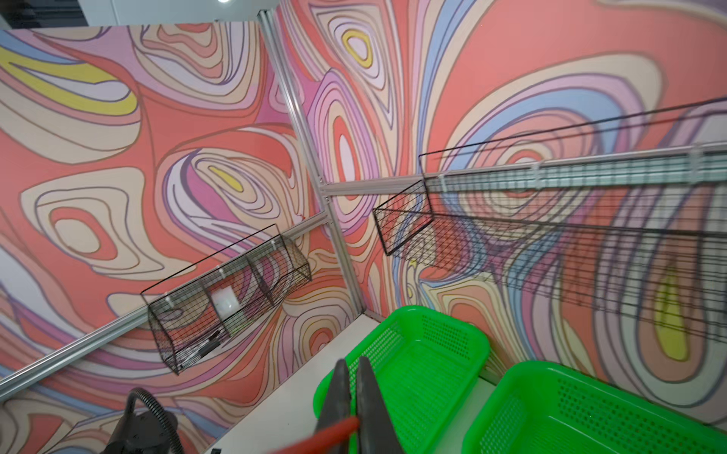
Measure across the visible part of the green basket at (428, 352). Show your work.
True span ≈ 26.7 cm
Edges: (364, 339), (461, 403)
Apparent span = √((461 - 364)² + (403 - 339)²) = 116 px
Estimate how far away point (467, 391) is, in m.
0.50
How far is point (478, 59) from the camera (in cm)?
40.4
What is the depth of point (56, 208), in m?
0.53
